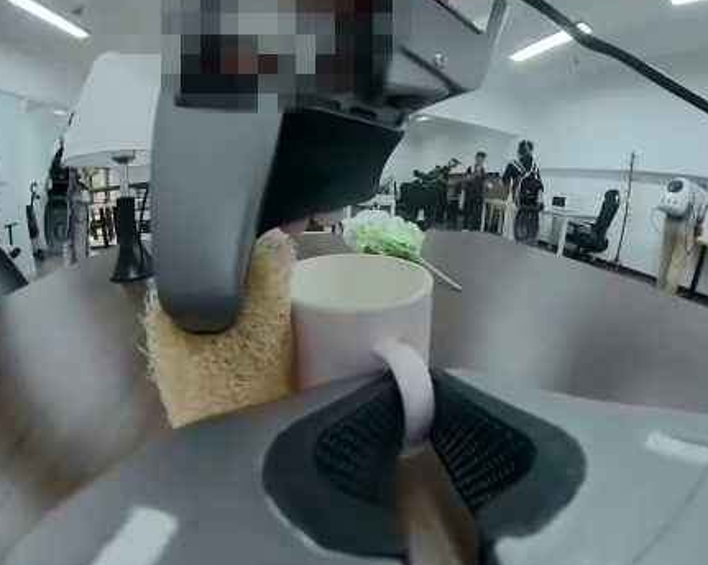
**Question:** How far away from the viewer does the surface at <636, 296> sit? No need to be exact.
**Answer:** It's 25 cm away.

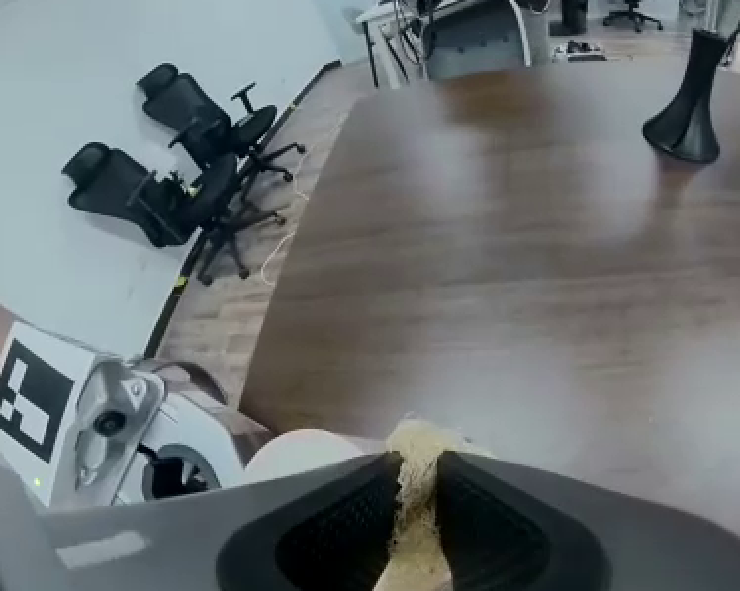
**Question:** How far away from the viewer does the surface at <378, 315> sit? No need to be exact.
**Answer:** It's 26 cm away.

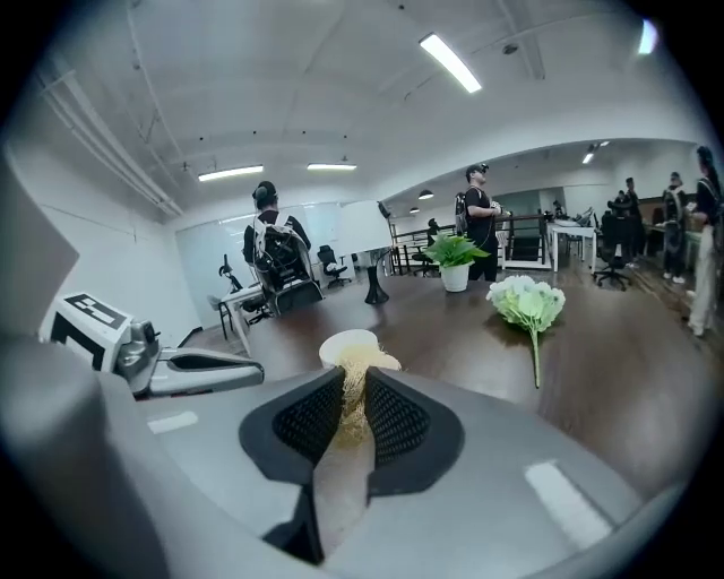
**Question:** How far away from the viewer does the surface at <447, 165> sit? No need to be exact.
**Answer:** It's 282 cm away.

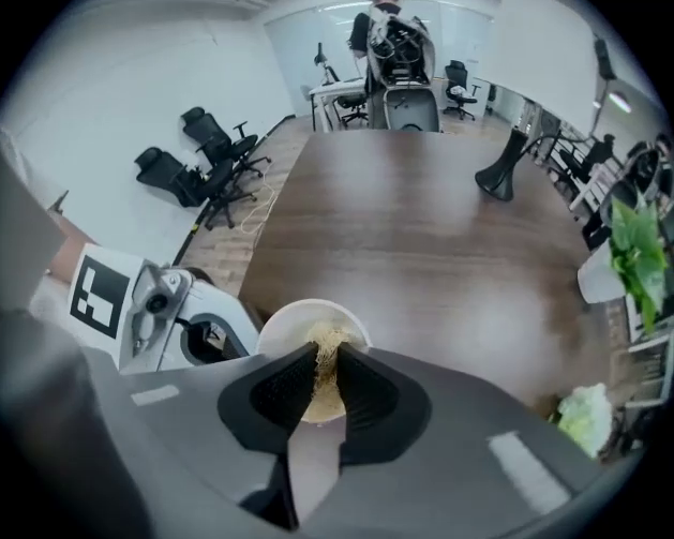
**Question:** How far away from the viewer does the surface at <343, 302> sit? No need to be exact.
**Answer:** It's 20 cm away.

